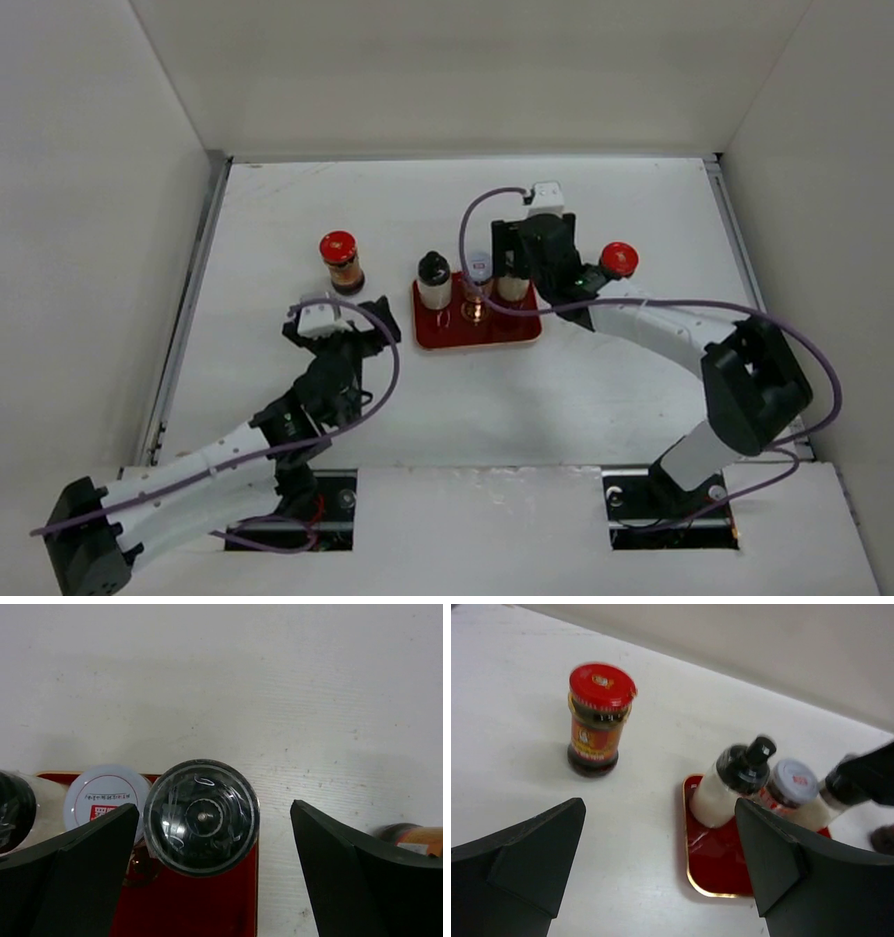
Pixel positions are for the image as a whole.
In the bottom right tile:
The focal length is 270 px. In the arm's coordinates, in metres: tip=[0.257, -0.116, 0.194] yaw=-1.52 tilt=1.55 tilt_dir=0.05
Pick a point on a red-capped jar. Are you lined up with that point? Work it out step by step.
Red-capped jar: pixel (597, 718)
Spot straight below the gripper: (606, 891)
Offset right in the picture ~ -0.044 m
Offset up in the picture ~ 0.130 m
Picture right, in the arm's axes = (cos(yaw), sin(yaw)) = (cos(-1.52), sin(-1.52)) = (0.051, -0.999)
Picture up, in the arm's axes = (-sin(yaw), cos(yaw)) = (0.999, 0.051)
Move = offset right * picture right + offset up * picture up = -0.044 * (0.051, -0.999) + 0.130 * (0.999, 0.051) = (0.128, 0.051) m
New position = tip + move = (0.257, -0.116) + (0.128, 0.051) = (0.385, -0.065) m
Length of the move = sqrt(0.128**2 + 0.051**2) = 0.138 m
Lined up (within 0.02 m)? 0.138 >= 0.02, so no
